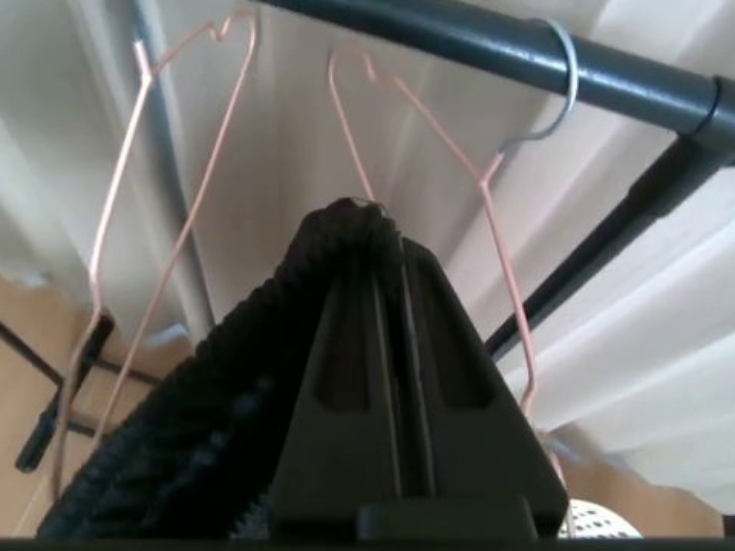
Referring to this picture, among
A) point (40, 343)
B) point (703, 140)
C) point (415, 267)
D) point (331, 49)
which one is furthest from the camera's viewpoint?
point (40, 343)

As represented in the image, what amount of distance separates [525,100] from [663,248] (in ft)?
0.808

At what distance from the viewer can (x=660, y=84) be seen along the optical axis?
0.174m

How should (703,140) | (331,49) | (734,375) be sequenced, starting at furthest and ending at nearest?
(734,375)
(331,49)
(703,140)

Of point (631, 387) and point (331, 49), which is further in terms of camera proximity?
point (631, 387)

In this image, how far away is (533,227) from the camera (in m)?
0.684

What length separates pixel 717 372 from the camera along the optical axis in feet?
2.546

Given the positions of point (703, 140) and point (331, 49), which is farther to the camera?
point (331, 49)

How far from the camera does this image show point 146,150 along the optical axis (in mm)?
628

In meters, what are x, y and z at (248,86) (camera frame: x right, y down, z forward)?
(-0.129, -0.206, 0.537)

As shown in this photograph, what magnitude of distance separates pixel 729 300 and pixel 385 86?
49.6 cm

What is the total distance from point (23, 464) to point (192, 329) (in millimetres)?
505

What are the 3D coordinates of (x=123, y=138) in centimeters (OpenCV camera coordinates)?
(-31.3, -17.6, 62.5)

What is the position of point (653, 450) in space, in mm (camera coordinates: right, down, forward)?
(663, 408, 1175)

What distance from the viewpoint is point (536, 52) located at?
0.567 ft

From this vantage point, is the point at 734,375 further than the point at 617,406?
No

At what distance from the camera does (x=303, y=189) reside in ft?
2.237

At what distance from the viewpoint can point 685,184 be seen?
0.213 meters

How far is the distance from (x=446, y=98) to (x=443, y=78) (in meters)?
0.022

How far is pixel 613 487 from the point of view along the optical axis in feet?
4.367

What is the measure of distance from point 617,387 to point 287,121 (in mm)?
714

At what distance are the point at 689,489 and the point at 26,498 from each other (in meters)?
1.639

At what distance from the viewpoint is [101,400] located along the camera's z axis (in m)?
1.238
